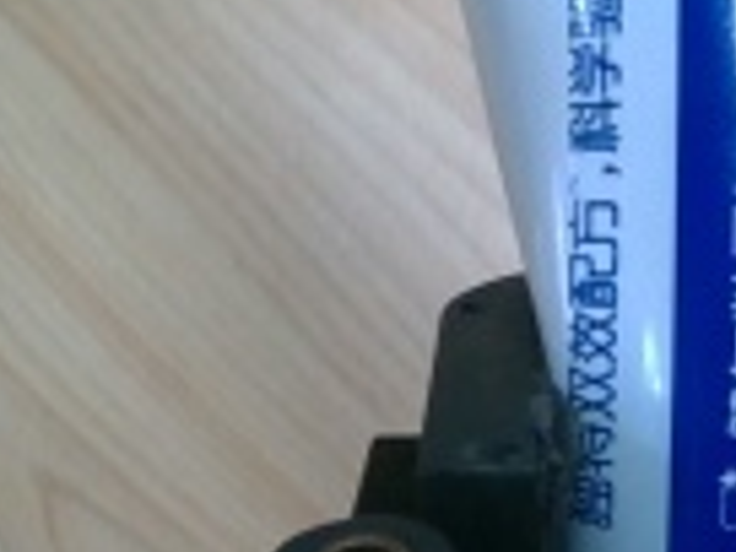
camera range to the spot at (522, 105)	3 in.
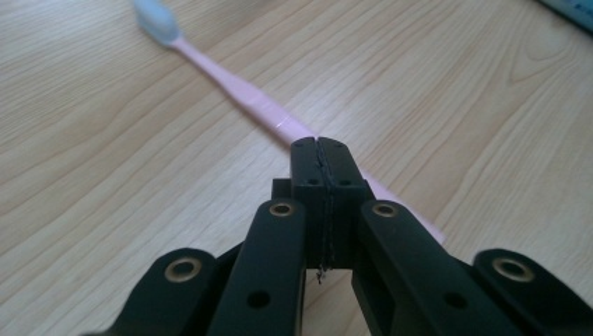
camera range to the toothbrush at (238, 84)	6 in.
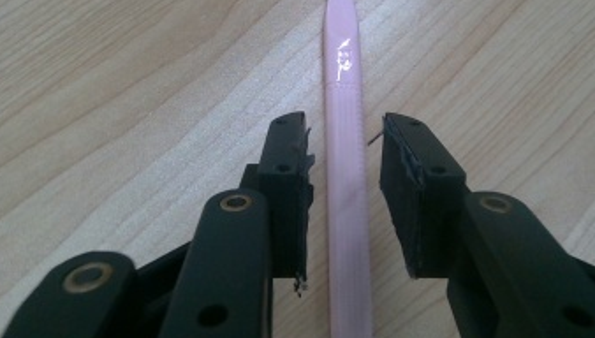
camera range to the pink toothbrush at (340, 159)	5 in.
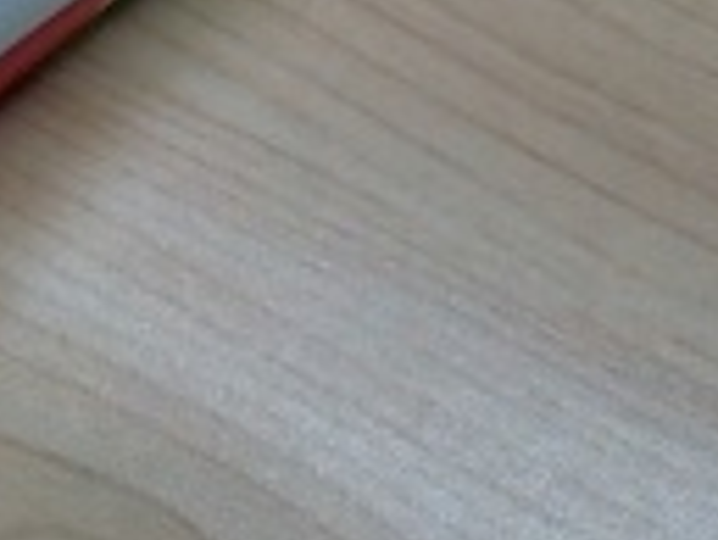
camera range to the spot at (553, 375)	4 in.
